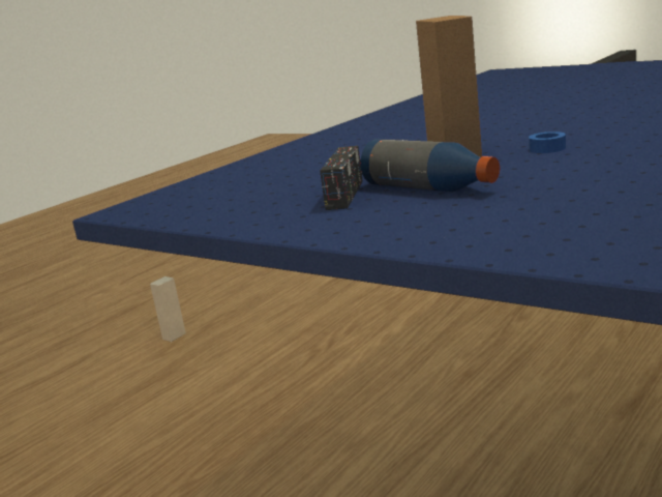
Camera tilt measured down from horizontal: 19°
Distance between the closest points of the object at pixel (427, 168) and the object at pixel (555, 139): 6.4in
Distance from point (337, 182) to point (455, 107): 9.3in
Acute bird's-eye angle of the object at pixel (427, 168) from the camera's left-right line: 44°
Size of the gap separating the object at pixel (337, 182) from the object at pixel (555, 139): 9.5in
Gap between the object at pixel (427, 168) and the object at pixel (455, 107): 3.1in
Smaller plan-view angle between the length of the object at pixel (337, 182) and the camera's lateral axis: 79°
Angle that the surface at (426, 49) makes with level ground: 90°
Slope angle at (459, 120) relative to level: 90°
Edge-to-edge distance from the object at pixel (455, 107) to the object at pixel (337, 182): 4.9in
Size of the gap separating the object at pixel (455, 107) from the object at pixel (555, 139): 2.7in
